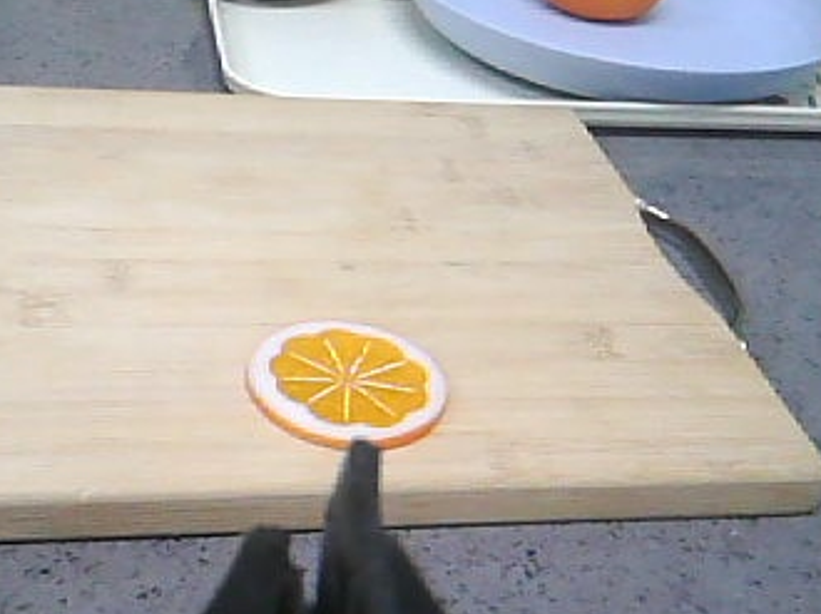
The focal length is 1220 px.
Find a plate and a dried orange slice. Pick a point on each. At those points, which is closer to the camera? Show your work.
Plate: at (742, 31), depth ≈ 65.1 cm
Dried orange slice: at (334, 384), depth ≈ 35.0 cm
Compare the depths: 35.0 < 65.1
Closer to the camera: dried orange slice
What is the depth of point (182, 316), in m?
0.376
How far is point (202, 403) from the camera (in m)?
0.343
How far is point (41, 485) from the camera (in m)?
0.311
